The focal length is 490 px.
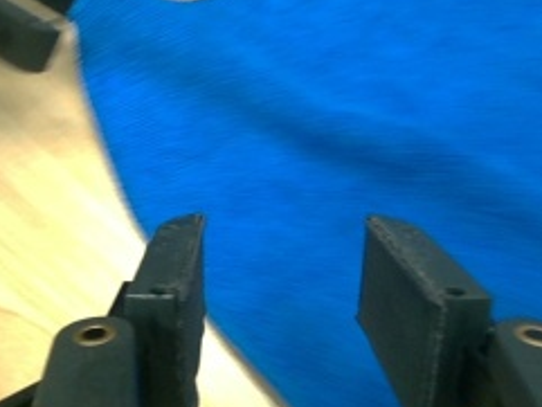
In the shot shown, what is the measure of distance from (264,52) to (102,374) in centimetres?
19.3

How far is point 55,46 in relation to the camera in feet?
0.62

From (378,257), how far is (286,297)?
63 mm

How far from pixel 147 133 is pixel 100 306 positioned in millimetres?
77

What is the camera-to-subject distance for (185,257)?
8.4cm

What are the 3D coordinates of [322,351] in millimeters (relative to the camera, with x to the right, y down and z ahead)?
(15, 43, 140)

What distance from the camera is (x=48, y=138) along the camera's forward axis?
20.5 cm

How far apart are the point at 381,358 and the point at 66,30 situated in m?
0.24

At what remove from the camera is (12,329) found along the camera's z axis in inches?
5.95

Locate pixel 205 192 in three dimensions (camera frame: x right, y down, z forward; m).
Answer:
(-0.024, -0.004, 0.179)

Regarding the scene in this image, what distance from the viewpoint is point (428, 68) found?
0.21 m

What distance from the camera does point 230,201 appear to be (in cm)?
17.6

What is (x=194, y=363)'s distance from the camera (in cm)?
8.2

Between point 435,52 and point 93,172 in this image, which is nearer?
point 93,172

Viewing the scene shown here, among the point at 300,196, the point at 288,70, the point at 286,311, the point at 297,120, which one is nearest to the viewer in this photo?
the point at 286,311

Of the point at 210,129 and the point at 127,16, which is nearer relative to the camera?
the point at 210,129

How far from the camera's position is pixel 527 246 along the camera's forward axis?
0.16m

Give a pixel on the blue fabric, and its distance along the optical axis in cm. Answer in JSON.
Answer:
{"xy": [441, 122], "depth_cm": 19.4}
